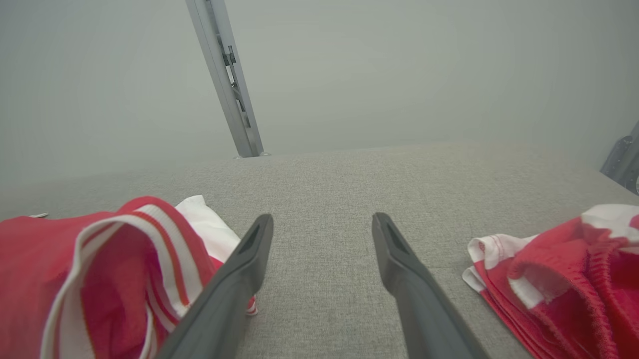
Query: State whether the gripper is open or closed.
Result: The gripper is open, with a gap between its two fingers.
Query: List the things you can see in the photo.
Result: Two gripper fingers, red and white fabric items on the left and right, a grey surface, a slanted metal post, and part of a dark grey object at the right edge are in view.
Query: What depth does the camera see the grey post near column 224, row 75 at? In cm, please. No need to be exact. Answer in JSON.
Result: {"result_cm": 57}
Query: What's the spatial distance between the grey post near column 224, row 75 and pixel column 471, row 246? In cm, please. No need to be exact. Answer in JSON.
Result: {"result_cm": 61}
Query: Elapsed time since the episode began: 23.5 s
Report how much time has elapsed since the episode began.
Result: 23.5 seconds have elapsed since the episode began.
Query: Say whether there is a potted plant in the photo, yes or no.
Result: No, there isn't.
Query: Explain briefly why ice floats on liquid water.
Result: Ice floats because it is less dense than liquid water.
